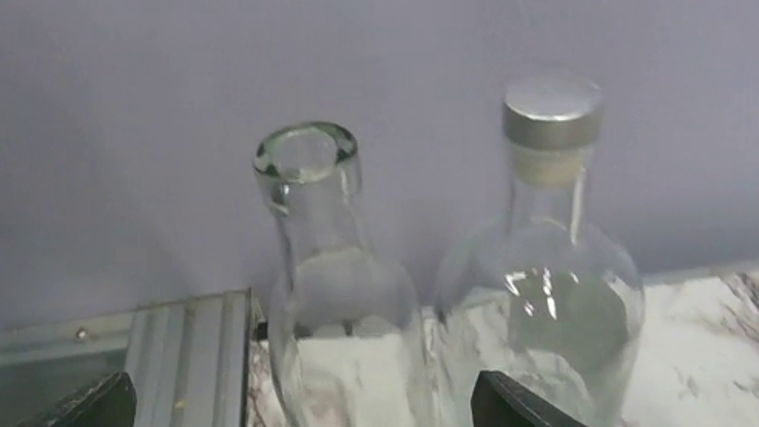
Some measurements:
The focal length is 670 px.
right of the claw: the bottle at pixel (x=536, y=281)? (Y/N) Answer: Y.
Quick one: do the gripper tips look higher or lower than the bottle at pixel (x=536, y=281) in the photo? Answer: In the photo, the gripper tips appear lower than the bottle at pixel (x=536, y=281).
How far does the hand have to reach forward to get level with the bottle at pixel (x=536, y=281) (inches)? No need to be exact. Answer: Still 4 inches.
